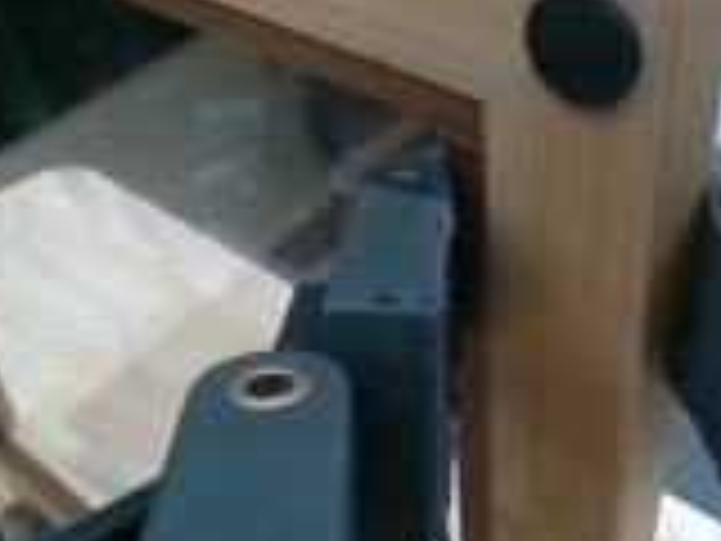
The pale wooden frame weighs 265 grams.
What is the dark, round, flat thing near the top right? It looks like a round black pad or cap stuck on the frame's corner.
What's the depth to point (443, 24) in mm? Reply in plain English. The camera sees point (443, 24) at a depth of 84 millimeters.
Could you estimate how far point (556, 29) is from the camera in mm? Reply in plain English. From the lens, point (556, 29) is about 75 millimeters away.
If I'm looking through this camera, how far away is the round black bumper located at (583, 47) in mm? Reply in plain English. By my estimate, the round black bumper located at (583, 47) is 75 millimeters from the camera.
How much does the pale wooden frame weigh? The pale wooden frame weighs 265 grams.
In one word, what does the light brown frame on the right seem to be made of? Wood
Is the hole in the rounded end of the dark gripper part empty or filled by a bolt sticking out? No bolt sticking out
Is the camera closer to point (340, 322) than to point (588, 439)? yes
